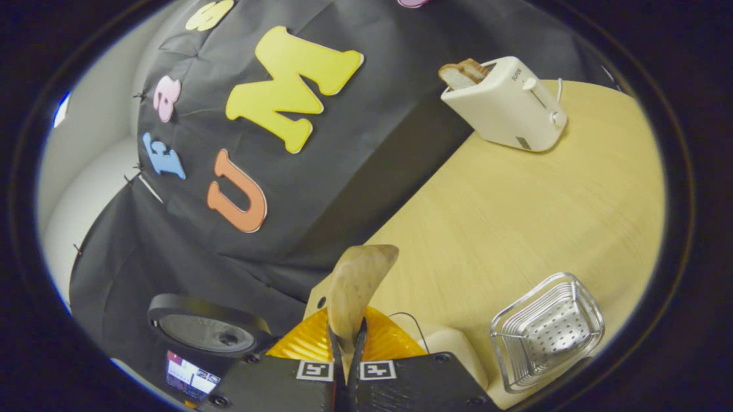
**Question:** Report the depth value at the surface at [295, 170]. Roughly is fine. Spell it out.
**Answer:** Six hundred thirteen millimetres

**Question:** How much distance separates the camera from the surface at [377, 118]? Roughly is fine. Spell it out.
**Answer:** Four hundred ninety-three millimetres

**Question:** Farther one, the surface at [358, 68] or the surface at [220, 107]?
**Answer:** The surface at [220, 107]

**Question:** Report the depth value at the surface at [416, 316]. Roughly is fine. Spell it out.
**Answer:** Three hundred thirty-three millimetres

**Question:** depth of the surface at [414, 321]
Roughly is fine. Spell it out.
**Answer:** Three hundred twenty-five millimetres

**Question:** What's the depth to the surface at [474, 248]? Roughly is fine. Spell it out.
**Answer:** Three hundred thirty-six millimetres

